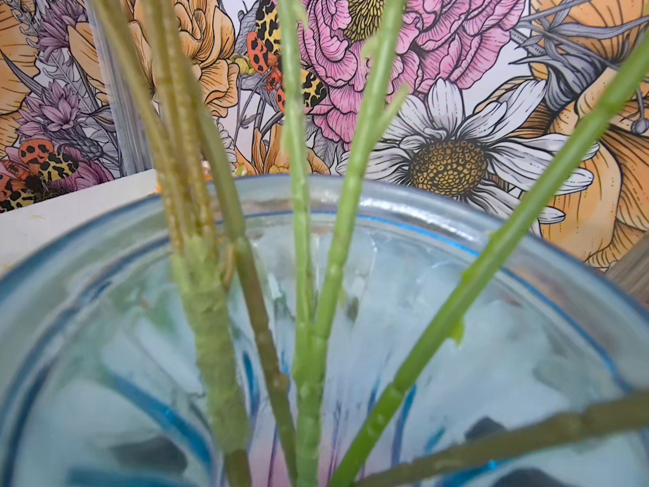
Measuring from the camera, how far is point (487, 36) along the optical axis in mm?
395

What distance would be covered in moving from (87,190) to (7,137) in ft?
0.397

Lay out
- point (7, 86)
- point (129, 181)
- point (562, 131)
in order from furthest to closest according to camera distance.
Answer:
point (129, 181)
point (7, 86)
point (562, 131)

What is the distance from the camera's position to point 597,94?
36.6cm

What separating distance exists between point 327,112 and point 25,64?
0.487m

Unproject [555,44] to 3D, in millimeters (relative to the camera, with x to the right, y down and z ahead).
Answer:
(255, -203, 370)

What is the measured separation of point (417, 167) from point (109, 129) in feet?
2.042

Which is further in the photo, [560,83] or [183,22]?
[183,22]

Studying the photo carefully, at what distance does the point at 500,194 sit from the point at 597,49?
6.47 inches

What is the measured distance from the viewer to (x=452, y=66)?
1.379 ft

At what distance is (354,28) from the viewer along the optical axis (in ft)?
1.504

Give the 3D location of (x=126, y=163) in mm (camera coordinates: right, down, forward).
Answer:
(-436, -160, 725)

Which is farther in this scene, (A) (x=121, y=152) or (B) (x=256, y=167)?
(A) (x=121, y=152)

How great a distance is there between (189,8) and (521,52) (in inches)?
19.89

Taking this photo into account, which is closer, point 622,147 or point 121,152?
point 622,147

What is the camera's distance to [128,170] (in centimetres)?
73.2

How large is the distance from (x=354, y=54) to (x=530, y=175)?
0.283 meters

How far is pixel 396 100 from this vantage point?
17.69 inches

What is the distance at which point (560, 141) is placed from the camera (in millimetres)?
394

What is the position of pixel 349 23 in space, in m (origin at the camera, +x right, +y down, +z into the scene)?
(0.034, -0.275, 0.460)

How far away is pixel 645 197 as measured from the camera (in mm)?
376

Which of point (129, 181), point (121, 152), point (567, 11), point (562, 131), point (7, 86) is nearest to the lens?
point (567, 11)

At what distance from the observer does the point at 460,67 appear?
0.418 m
